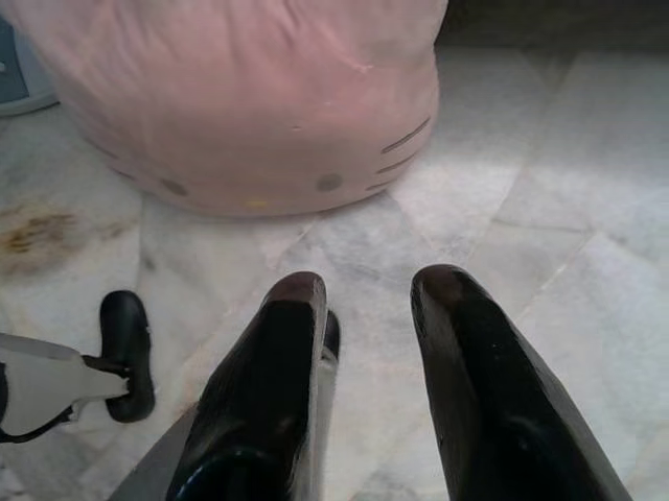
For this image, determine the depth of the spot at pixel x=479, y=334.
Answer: 6.8 cm.
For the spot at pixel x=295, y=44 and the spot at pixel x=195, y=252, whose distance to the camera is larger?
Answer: The spot at pixel x=195, y=252.
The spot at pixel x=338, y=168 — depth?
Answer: 49.6 cm.
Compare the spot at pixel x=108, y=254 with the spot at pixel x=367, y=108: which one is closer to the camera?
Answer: The spot at pixel x=367, y=108.
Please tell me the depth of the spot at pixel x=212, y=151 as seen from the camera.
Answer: 44.8 cm.
